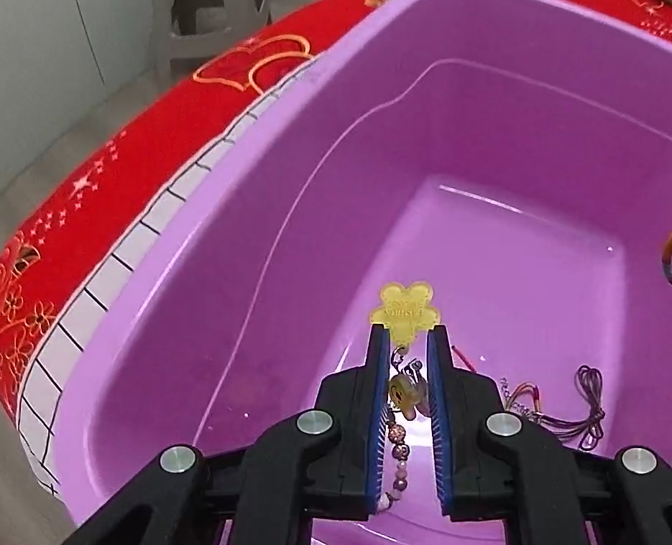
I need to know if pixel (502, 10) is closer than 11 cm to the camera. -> no
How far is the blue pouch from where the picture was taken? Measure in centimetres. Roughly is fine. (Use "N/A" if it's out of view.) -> N/A
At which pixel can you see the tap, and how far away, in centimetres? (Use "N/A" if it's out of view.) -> N/A
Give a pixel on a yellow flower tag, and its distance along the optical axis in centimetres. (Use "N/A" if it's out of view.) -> (404, 310), 13 cm
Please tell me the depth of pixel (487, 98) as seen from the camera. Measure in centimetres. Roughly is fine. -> 30 cm
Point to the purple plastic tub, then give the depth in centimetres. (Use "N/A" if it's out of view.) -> (379, 49), 21 cm
